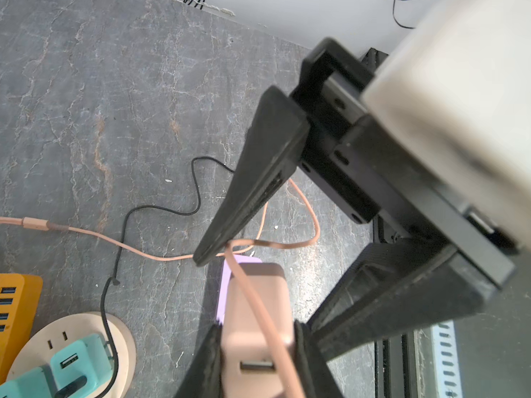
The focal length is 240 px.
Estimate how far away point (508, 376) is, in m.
0.350
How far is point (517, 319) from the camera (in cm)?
38.5
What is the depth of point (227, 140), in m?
0.379
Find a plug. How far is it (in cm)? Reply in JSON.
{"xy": [82, 358], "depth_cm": 19.6}
